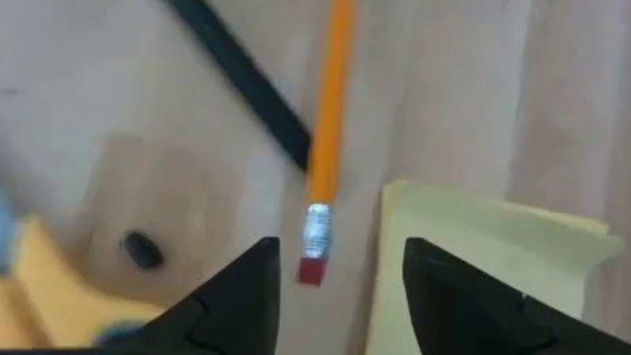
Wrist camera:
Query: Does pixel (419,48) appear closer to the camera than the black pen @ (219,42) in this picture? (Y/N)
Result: N
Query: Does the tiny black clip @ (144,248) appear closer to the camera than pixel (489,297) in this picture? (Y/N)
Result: N
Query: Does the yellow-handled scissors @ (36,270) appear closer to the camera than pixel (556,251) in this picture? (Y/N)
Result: Y
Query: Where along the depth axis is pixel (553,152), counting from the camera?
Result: Approximately 17.7 cm
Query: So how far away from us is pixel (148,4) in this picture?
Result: Approximately 14.5 cm
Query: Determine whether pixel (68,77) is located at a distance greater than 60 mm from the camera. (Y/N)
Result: Y
